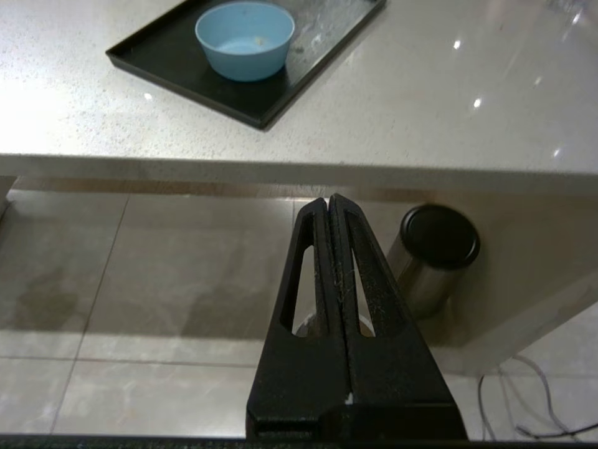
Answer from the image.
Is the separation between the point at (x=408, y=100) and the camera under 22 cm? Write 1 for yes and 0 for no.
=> 0
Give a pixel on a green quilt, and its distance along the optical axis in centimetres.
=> This photo doesn't show any green quilt.
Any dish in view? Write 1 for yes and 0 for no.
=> 1
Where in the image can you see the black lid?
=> (x=430, y=257)
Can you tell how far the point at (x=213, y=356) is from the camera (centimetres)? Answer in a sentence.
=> Looking through the camera, the point at (x=213, y=356) is about 115.5 cm away.
